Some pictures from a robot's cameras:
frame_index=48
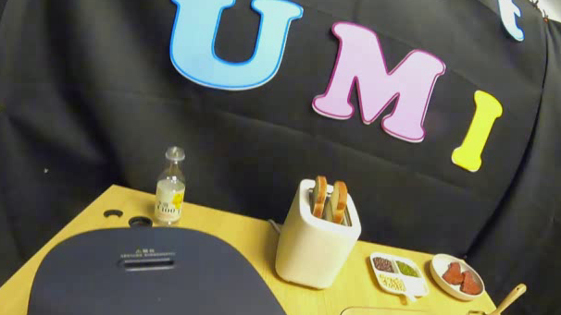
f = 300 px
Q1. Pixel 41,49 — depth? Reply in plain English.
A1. It's 56.2 cm away.

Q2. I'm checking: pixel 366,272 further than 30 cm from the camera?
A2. yes

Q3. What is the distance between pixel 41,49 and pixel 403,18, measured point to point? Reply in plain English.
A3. Around 99.0 cm.

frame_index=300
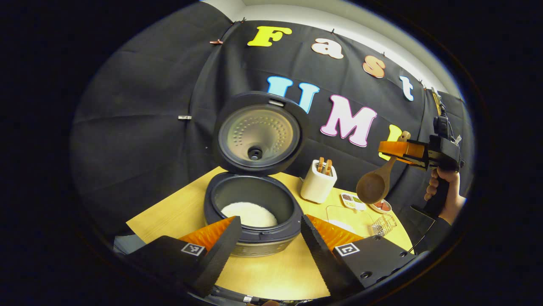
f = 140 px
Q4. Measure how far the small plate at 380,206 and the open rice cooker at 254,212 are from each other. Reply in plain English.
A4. ~76.1 cm

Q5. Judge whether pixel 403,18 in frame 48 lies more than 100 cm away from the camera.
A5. no

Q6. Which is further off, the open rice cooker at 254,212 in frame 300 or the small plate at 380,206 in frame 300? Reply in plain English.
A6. The small plate, by depth.

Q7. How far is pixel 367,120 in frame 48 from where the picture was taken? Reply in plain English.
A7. 76.6 cm from the camera.

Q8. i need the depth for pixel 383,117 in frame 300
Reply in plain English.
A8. Around 67.3 cm.

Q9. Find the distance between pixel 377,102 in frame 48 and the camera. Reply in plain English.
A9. Somewhere near 75.7 cm.

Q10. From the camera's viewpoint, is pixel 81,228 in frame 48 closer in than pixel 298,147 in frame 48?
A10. yes

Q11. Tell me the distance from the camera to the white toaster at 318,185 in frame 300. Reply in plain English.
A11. About 54.6 cm from the camera.

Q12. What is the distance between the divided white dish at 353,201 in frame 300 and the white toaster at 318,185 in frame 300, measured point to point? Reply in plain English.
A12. Somewhere around 29.9 cm.

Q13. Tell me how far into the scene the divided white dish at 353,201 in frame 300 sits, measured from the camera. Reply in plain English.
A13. Its depth is about 61.9 cm.

